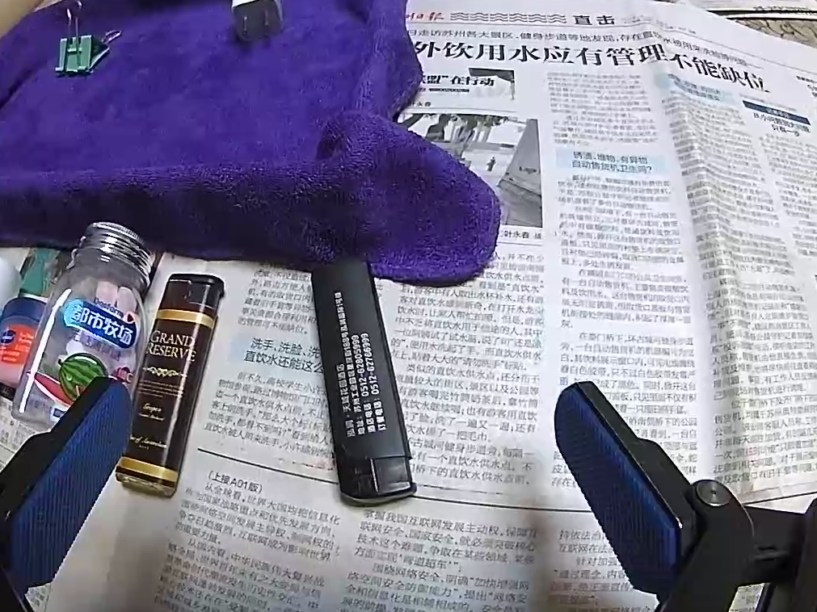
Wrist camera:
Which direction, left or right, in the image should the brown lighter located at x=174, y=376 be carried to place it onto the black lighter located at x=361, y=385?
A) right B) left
A) right

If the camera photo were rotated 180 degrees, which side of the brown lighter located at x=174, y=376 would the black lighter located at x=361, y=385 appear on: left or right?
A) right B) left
B) left

